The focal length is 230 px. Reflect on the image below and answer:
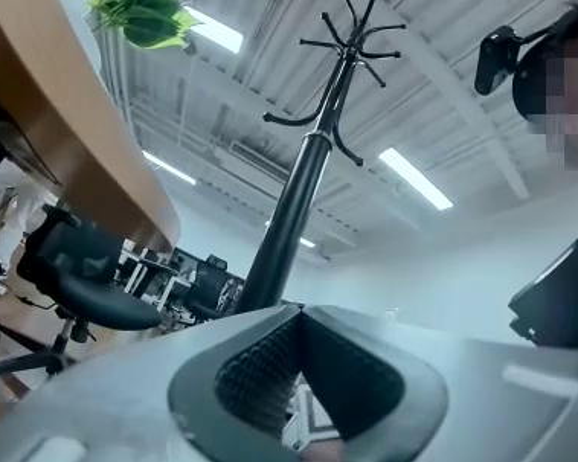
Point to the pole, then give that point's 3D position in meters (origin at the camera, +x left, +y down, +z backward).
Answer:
[304, 189], at (-0.022, -0.058, -0.323)

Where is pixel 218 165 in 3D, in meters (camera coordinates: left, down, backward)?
(1.283, -1.163, -3.958)

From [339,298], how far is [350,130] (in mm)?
3612

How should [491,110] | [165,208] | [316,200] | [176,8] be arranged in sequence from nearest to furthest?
[165,208]
[176,8]
[491,110]
[316,200]

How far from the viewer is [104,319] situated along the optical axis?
0.667 metres

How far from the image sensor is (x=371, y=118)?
2.395 meters

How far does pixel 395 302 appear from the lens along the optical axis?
3.684 meters

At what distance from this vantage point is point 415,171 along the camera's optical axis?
6.966 feet

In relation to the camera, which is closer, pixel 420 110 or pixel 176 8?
pixel 176 8

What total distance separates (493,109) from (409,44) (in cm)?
124.1

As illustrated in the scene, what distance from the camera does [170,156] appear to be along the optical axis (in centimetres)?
470.2

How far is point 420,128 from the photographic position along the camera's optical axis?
2.275 m

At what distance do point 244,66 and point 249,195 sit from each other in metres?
3.189

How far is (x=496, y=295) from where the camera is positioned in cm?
228.4

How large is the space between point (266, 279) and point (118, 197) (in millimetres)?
186

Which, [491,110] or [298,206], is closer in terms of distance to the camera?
[298,206]

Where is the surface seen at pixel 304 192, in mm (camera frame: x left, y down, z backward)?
(-22, -54, -322)

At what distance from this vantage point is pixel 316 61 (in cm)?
197.5
